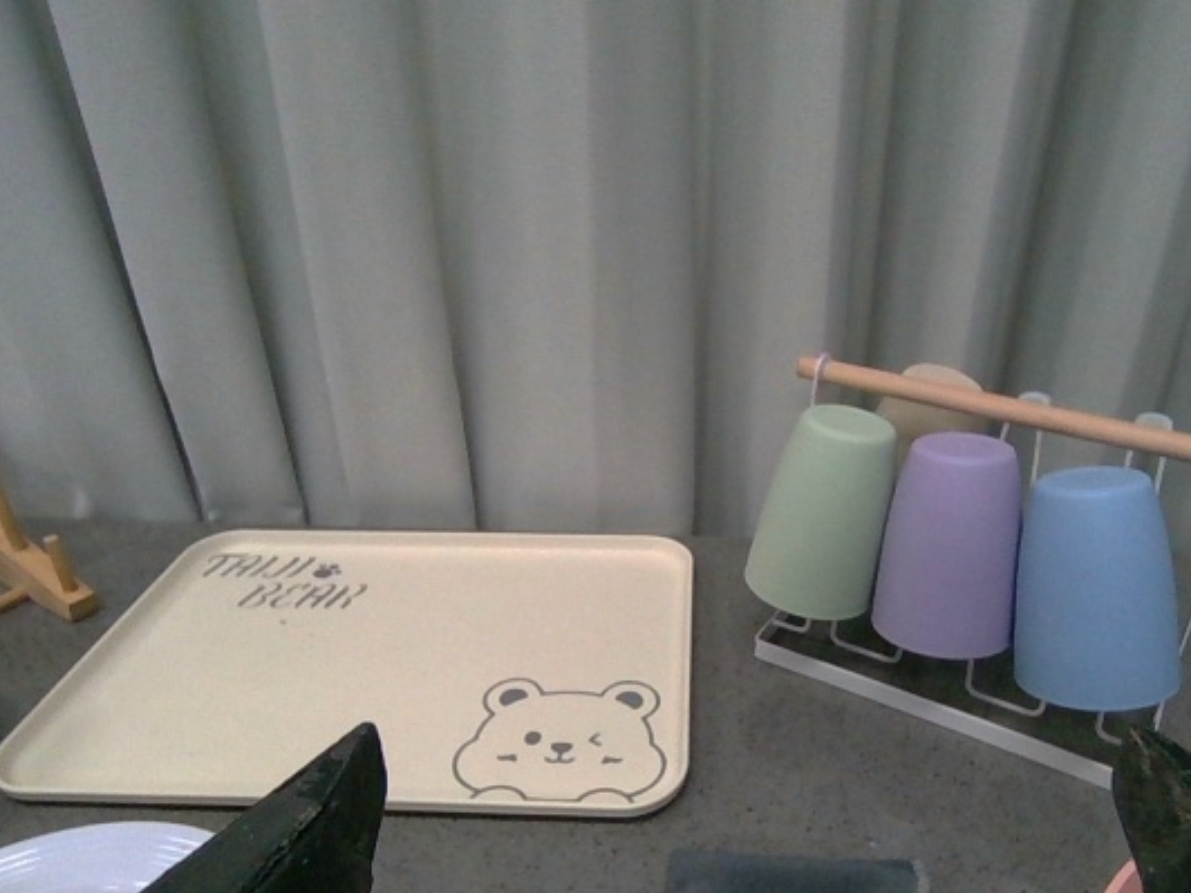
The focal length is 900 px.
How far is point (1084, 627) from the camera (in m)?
0.430
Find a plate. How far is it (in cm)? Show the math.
Location: (516, 661)
Edge pixels: (76, 665), (687, 677)
Size in pixels = sqrt((687 - 76)^2 + (677 - 665)^2) = 611 px
Physical size ≈ 38.4 cm
Distance from the camera = focal length * physical size / size in pixels = 900 * 38.4 / 611 = 56.6 cm
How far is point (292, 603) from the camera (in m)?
0.633
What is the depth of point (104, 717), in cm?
52.7
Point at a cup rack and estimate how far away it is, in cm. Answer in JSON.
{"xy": [974, 699], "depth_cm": 52.5}
